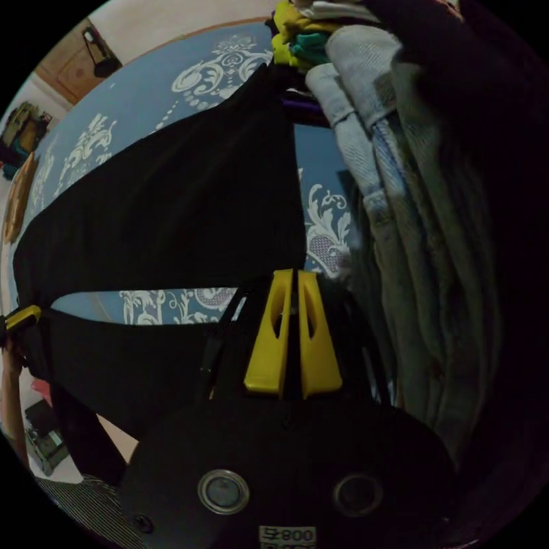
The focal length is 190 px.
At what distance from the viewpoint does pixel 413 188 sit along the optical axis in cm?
4.4

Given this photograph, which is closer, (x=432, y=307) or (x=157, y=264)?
(x=432, y=307)

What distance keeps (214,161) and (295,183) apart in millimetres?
105

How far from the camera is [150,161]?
0.215 metres

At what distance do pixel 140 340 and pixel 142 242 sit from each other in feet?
0.440

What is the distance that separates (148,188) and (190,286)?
0.504 feet

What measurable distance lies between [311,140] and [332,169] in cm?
5.2

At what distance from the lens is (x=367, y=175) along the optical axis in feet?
0.204

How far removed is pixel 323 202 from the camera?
20.5cm

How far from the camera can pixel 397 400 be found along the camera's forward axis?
12.5cm

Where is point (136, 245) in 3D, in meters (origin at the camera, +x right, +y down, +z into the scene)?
(-0.190, -0.040, 0.215)

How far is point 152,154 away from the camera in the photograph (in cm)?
21.6

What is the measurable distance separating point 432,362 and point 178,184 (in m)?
0.285

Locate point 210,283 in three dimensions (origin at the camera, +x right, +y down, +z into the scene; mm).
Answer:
(-75, 10, 210)

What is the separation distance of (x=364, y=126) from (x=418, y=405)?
12.7cm

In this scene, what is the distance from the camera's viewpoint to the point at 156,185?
0.211 m

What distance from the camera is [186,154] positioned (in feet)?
0.678

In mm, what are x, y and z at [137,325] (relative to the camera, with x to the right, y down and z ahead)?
(-199, 71, 221)

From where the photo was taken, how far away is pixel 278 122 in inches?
7.62

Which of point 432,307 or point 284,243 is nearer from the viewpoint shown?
point 432,307
